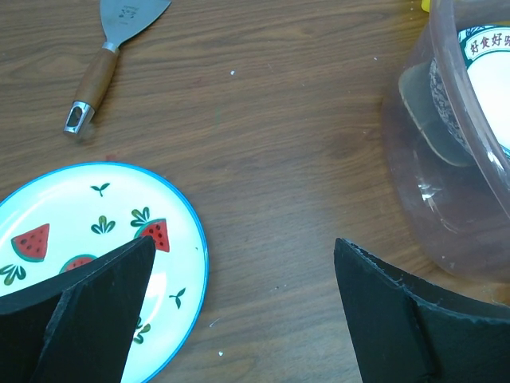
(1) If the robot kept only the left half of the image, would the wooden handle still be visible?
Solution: yes
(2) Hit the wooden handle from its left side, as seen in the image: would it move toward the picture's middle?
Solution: yes
